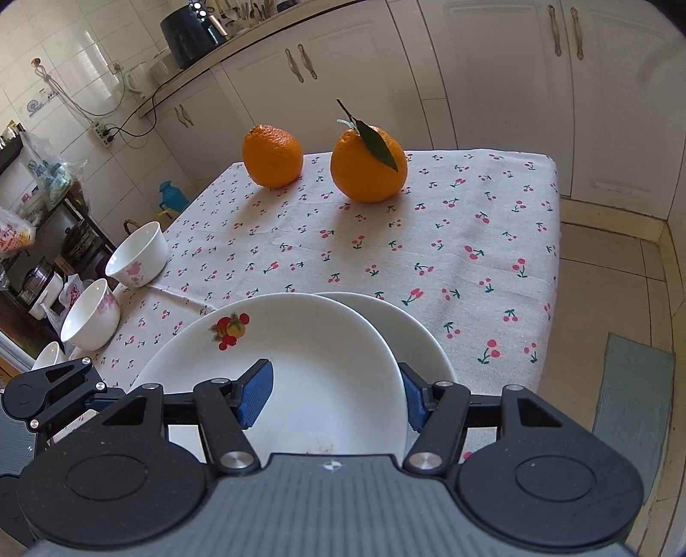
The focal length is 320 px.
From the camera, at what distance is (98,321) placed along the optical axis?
0.329 m

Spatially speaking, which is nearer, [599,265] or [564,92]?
[564,92]

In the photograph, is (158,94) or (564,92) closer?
(564,92)

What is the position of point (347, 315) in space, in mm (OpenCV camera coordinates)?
(7, 10, 155)

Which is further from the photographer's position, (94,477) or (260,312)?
(260,312)

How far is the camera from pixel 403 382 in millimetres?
118

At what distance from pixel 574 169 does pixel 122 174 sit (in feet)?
6.990

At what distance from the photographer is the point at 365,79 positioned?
32.96 inches

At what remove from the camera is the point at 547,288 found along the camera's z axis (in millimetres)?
195

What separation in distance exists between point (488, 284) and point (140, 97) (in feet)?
6.689

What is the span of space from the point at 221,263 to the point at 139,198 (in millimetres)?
1707

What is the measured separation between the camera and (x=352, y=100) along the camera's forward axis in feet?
3.039

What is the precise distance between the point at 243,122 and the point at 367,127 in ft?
4.039

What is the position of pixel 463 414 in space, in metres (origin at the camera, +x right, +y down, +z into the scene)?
(0.035, 0.032, 0.075)

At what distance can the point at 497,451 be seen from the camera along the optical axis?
55 mm

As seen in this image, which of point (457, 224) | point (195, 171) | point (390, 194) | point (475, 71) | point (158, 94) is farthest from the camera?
point (195, 171)

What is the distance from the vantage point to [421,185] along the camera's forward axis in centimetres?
32.0

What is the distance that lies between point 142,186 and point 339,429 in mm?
1999

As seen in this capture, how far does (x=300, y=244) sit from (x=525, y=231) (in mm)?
217

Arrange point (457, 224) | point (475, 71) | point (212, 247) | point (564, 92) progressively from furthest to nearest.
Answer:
point (475, 71)
point (564, 92)
point (212, 247)
point (457, 224)

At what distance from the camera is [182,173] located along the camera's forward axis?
1.798 meters

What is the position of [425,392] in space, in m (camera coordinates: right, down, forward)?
(0.030, 0.032, 0.098)

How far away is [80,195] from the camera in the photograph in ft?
3.547
